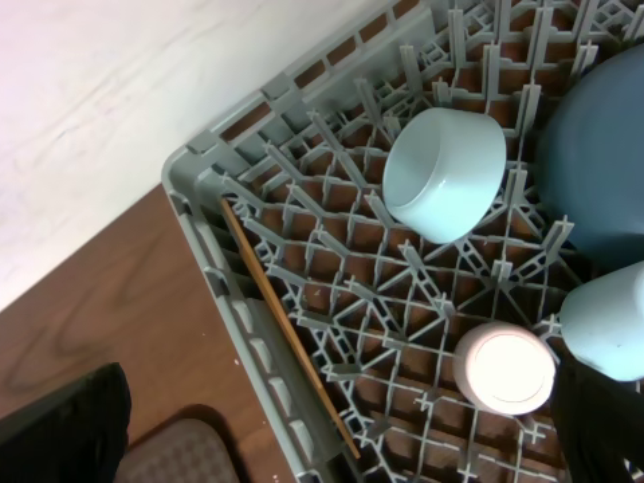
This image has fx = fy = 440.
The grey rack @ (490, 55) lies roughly 37.5 cm from the fingertips.
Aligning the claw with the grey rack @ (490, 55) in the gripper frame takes 13.9 cm right and 6.0 cm up.
